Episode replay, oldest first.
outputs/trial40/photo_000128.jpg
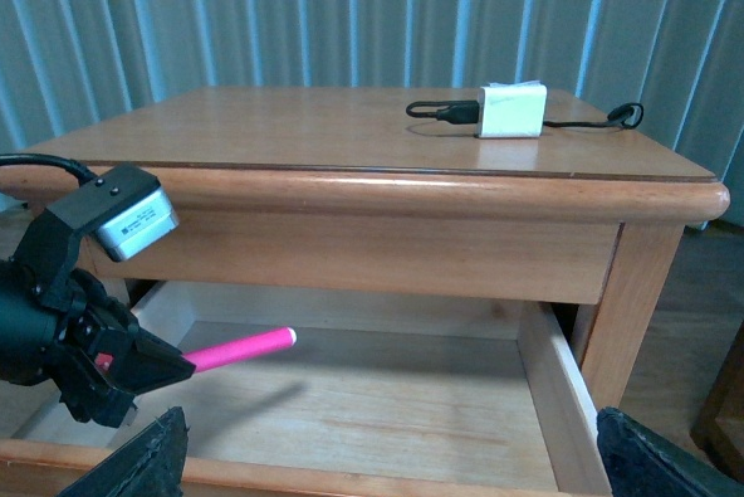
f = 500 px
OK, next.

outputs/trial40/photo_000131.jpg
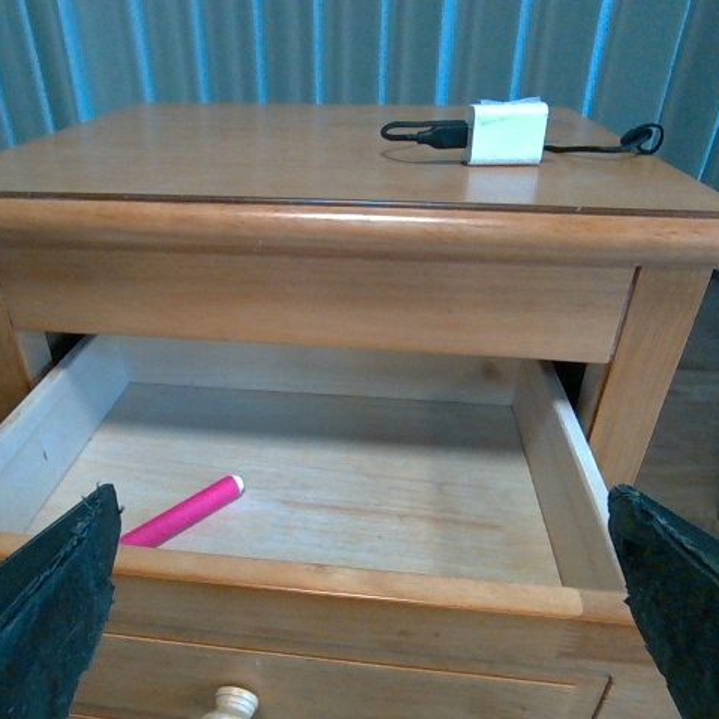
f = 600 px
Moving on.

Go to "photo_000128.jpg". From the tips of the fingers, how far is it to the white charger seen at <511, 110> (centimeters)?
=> 33.0 centimetres
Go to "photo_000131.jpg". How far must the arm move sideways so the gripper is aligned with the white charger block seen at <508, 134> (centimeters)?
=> 11.5 centimetres to the right
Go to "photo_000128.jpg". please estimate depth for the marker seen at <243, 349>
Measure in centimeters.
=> 32.9 centimetres
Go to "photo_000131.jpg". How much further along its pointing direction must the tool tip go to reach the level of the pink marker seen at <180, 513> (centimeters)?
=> 20.9 centimetres
